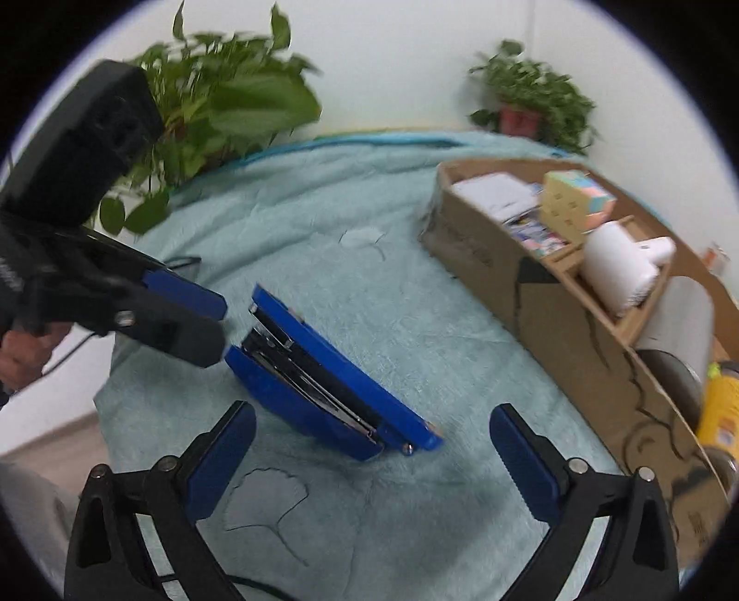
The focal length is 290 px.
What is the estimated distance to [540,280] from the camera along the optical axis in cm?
14.4

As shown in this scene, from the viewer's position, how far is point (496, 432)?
0.315ft

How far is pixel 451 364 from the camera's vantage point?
16.9cm

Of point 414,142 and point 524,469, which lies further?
point 414,142

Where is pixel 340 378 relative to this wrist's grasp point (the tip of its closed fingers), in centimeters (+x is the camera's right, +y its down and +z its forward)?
(-1.6, -1.1, 0.1)

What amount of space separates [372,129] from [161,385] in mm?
730

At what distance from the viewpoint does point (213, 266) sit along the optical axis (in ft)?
0.732

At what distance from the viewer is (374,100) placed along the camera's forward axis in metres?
0.552

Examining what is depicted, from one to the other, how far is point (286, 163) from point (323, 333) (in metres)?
0.257

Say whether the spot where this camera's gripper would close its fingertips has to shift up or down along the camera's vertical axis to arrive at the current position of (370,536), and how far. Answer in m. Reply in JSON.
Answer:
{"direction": "down", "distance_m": 0.062}

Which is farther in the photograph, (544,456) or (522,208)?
(522,208)

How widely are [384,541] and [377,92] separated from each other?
79.9 cm

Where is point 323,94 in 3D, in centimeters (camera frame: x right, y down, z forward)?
(-11.3, -53.1, 49.7)

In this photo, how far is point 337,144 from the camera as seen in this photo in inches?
13.84

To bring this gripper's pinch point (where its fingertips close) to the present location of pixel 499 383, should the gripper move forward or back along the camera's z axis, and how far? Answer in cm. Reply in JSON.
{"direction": "forward", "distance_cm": 3.0}

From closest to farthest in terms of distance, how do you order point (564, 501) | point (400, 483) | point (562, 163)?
point (564, 501) < point (400, 483) < point (562, 163)

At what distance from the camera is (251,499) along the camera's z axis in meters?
0.113

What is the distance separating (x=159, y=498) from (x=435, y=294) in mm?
203

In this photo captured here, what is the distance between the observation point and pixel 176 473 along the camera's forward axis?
0.056 meters

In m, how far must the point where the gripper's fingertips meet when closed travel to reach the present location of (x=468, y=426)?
0.057

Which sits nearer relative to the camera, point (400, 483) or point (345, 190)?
point (400, 483)

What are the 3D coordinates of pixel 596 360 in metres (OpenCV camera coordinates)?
(0.124, 0.021, 0.121)

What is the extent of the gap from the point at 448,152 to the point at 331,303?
0.319 m

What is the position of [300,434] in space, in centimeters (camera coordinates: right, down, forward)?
(-3.8, 5.9, 14.0)

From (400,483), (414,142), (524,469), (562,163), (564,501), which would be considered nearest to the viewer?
(564,501)

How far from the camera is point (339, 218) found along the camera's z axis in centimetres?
26.9

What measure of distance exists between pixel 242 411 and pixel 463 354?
0.133 metres
